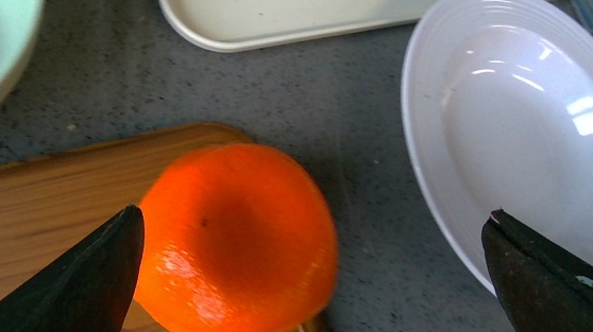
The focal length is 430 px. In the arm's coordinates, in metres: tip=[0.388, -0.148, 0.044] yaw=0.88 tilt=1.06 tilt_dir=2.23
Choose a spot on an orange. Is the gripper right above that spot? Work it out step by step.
Orange: pixel (239, 266)
Spot straight below the gripper: (254, 252)
Offset right in the picture ≈ -0.005 m
Offset up in the picture ≈ -0.005 m
Picture right, in the arm's axes = (cos(yaw), sin(yaw)) = (cos(0.88), sin(0.88)) = (0.637, 0.771)
Picture up, in the arm's axes = (-sin(yaw), cos(yaw)) = (-0.771, 0.637)
Move = offset right × picture right + offset up × picture up = -0.005 × (0.637, 0.771) + (-0.005) × (-0.771, 0.637) = (0.001, -0.007) m
Target = tip + move = (0.388, -0.148) + (0.001, -0.007) = (0.389, -0.155) m
Distance to move = √(0.001² + (-0.007)²) = 0.007 m
Lined up (within 0.02 m)? 0.007 < 0.02, so yes
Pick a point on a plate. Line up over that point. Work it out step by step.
Plate: pixel (509, 83)
Spot straight below the gripper: (254, 252)
Offset right in the picture ≈ 0.200 m
Offset up in the picture ≈ 0.144 m
Picture right, in the arm's axes = (cos(yaw), sin(yaw)) = (cos(0.88), sin(0.88)) = (0.637, 0.771)
Picture up, in the arm's axes = (-sin(yaw), cos(yaw)) = (-0.771, 0.637)
Move = offset right × picture right + offset up × picture up = 0.200 × (0.637, 0.771) + 0.144 × (-0.771, 0.637) = (0.016, 0.246) m
Target = tip + move = (0.388, -0.148) + (0.016, 0.246) = (0.404, 0.098) m
Distance to move = √(0.016² + 0.246²) = 0.247 m
Lined up to begin with (within 0.02 m)? 0.247 ≥ 0.02, so no
